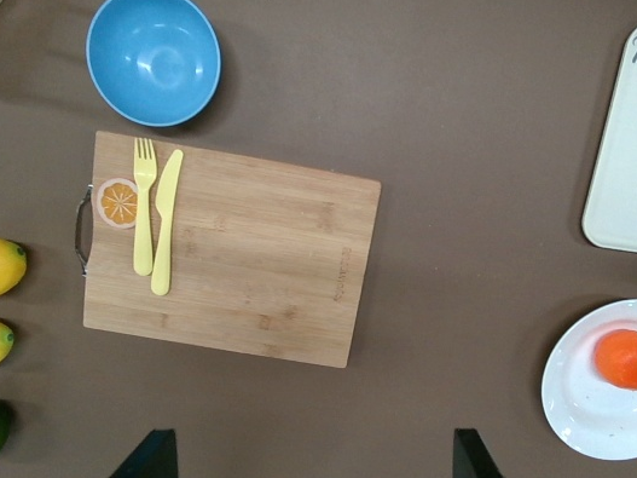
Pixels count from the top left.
camera-to-spot at pixel (58, 306) distance (inches)	23
the spot at pixel (604, 418) → the spot at pixel (611, 460) length (inches)	3
lens-to-spot at pixel (611, 460) distance (inches)	24
the spot at pixel (629, 214) camera distance (inches)	22
lens-to-spot at pixel (139, 67) distance (inches)	21
distance camera to the spot at pixel (207, 461) (inches)	25
